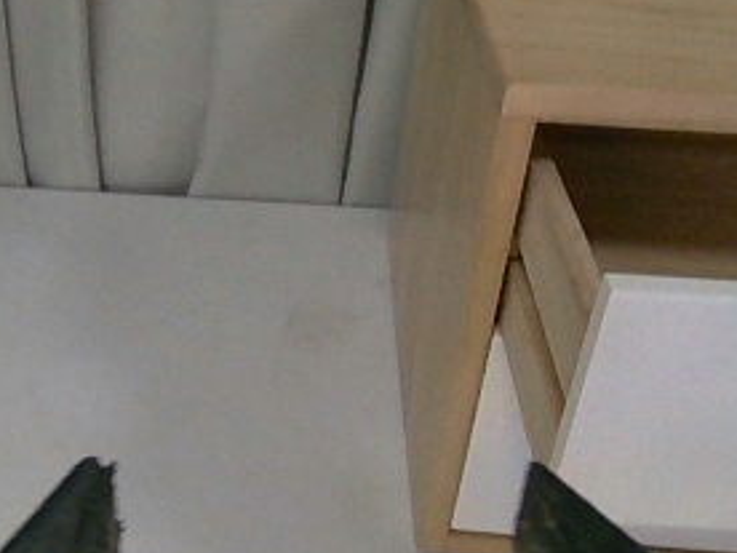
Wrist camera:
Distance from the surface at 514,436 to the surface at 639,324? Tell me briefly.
Straight line: 5.7 inches.

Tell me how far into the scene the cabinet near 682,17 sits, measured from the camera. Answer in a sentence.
I'd say 16.6 inches.

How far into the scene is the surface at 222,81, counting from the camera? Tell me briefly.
25.5 inches from the camera.

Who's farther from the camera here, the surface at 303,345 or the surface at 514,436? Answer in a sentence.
The surface at 303,345 is more distant.

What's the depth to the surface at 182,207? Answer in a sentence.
It's about 27.2 inches away.

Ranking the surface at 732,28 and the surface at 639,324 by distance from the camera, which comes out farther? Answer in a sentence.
My answer is the surface at 732,28.

